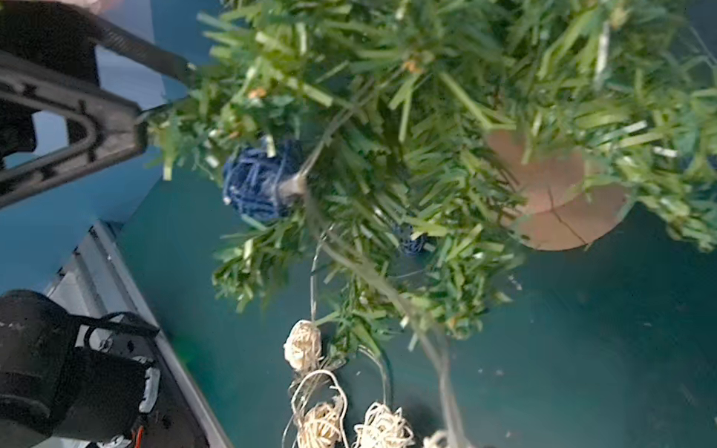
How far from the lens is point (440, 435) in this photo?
29.1 cm

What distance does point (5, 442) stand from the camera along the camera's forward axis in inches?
16.20

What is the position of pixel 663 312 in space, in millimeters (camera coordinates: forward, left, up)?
(238, -161, -44)

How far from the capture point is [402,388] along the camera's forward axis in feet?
1.066

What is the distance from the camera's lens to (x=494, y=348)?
0.965ft

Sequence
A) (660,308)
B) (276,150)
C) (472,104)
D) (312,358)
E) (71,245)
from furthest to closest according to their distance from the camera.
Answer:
(71,245), (312,358), (660,308), (276,150), (472,104)

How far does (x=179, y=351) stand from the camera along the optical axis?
49.9 centimetres

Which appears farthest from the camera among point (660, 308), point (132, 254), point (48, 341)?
point (132, 254)

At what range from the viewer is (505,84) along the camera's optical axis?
14.0cm

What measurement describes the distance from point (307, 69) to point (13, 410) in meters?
0.364

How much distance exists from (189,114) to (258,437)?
0.289 m

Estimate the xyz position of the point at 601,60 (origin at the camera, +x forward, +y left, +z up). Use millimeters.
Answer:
(119, -63, 40)

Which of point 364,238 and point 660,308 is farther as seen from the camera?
point 660,308

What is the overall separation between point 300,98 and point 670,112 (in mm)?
101

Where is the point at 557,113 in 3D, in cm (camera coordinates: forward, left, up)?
(13.7, -5.9, 3.0)

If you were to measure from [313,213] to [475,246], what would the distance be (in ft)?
0.187

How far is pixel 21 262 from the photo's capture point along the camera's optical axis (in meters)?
0.729

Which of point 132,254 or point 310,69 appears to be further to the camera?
point 132,254

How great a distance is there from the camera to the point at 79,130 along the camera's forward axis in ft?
0.606

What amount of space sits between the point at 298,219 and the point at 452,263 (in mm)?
56

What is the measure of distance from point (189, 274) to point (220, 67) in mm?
417

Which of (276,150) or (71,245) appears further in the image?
(71,245)

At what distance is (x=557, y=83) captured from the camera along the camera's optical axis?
0.132m
